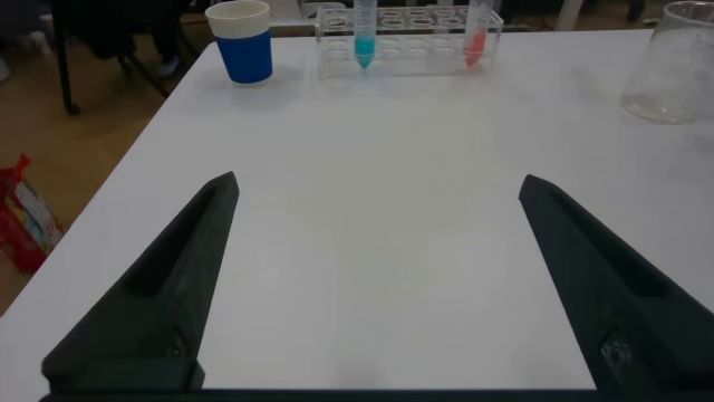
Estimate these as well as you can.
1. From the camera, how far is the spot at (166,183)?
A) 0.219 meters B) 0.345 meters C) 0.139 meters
B
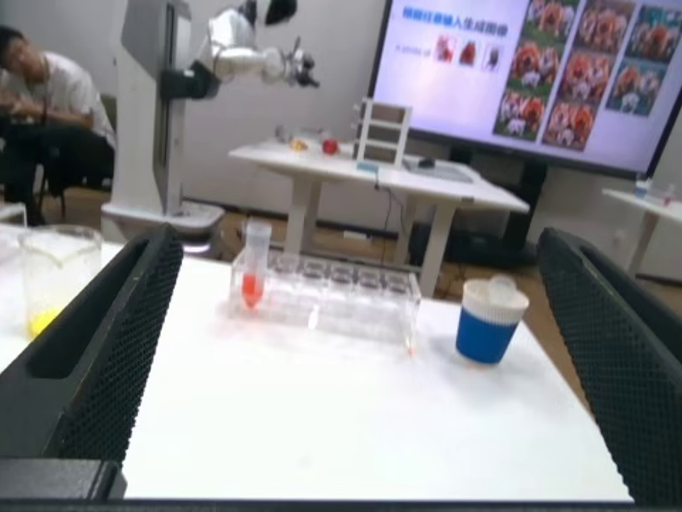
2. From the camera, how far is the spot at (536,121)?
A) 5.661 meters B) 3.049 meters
B
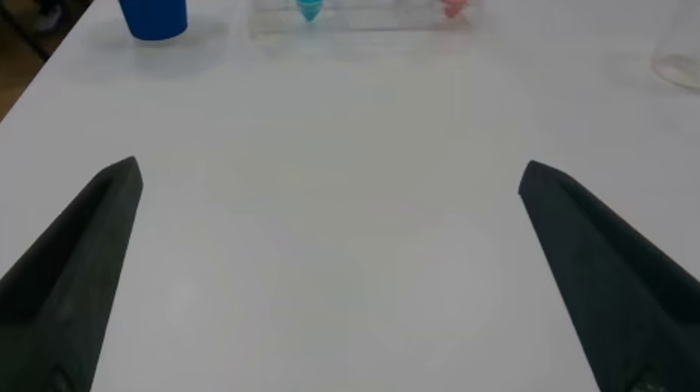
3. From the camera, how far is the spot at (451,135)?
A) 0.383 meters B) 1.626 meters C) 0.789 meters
A
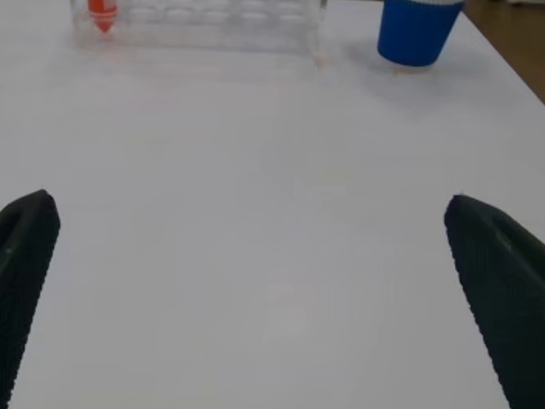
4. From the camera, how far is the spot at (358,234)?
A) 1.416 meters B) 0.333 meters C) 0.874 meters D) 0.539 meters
B
